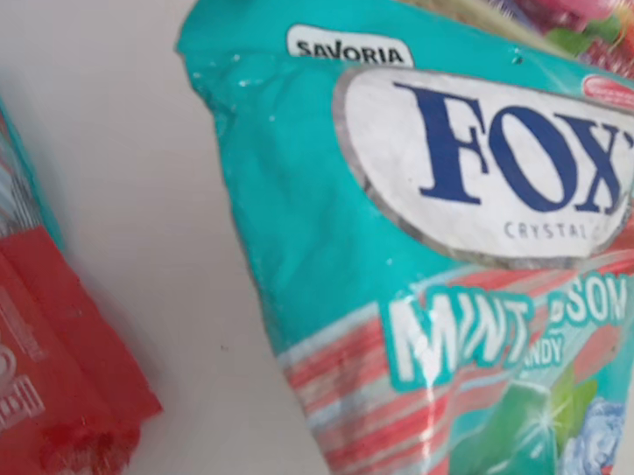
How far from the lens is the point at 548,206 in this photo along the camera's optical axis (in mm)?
107

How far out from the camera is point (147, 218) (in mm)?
351

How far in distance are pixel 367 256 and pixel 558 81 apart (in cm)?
5.8

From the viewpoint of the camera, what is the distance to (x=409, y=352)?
9.4 centimetres

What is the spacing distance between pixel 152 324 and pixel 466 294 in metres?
0.265

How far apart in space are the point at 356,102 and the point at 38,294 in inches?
9.89

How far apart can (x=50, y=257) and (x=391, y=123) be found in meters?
0.260

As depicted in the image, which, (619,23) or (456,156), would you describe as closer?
(456,156)

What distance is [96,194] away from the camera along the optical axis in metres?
0.364

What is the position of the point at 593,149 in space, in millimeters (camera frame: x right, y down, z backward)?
(55, -17, -111)

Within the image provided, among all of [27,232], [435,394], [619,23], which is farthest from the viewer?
[27,232]

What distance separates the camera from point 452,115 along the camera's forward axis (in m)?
0.107

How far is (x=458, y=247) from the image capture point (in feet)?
0.322

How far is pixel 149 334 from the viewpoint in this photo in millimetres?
335

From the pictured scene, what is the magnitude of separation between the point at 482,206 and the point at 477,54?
1.43 inches

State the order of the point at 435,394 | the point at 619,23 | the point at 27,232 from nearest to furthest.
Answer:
the point at 435,394, the point at 619,23, the point at 27,232

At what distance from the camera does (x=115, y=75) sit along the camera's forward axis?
377 millimetres

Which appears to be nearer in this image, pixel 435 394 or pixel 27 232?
pixel 435 394

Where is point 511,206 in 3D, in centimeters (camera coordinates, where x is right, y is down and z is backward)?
(3.6, -0.6, -10.4)

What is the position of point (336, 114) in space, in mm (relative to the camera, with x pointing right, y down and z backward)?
(4, -20, -98)

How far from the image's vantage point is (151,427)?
32.6 cm
